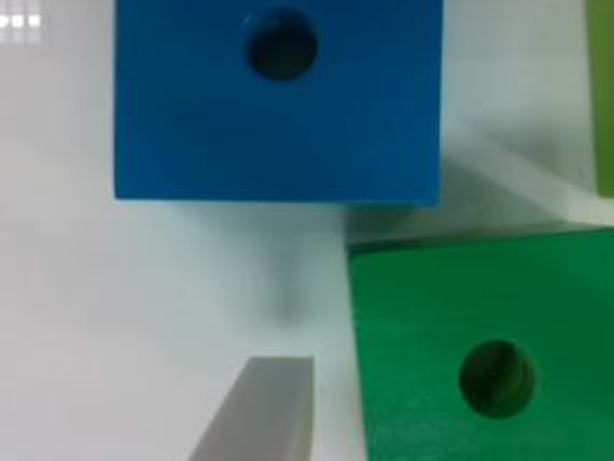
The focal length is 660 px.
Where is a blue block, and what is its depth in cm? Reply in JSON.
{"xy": [278, 65], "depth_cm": 16.3}
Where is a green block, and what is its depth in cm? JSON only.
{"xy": [518, 311], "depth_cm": 14.4}
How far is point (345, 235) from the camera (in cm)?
17.2
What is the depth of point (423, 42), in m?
0.142
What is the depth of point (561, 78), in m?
0.172
